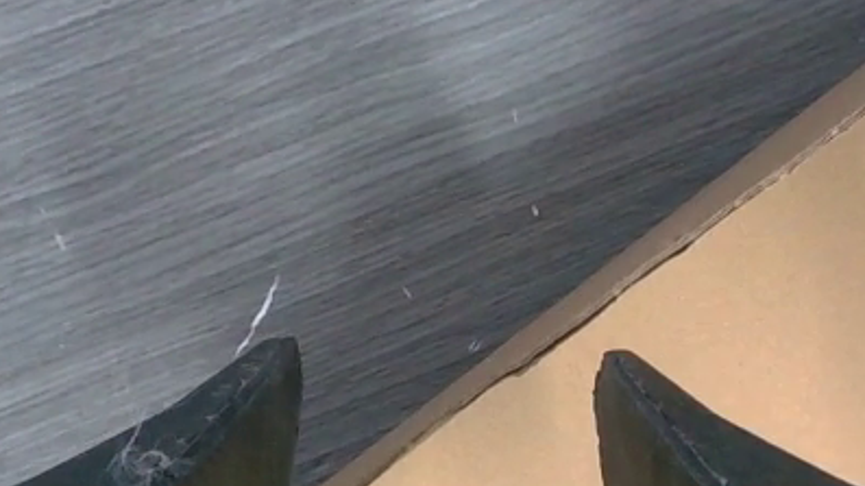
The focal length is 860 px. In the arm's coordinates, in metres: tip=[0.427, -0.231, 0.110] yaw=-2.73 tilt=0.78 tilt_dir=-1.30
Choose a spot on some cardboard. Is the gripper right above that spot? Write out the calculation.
Cardboard: pixel (855, 295)
Spot straight below the gripper: (399, 281)
Gap right in the picture ≈ 0.137 m
Gap up in the picture ≈ -0.005 m
Picture right, in the arm's axes = (cos(yaw), sin(yaw)) = (cos(-2.73), sin(-2.73)) = (-0.916, -0.400)
Picture up, in the arm's axes = (-sin(yaw), cos(yaw)) = (0.400, -0.916)
Move = gap right × picture right + gap up × picture up = 0.137 × (-0.916, -0.400) + (-0.005) × (0.400, -0.916) = (-0.127, -0.050) m
Goal = tip + move = (0.427, -0.231) + (-0.127, -0.050) = (0.300, -0.281) m
Distance to move = √((-0.127)² + (-0.050)²) = 0.136 m
Lined up (within 0.02 m)? 0.136 ≥ 0.02, so no
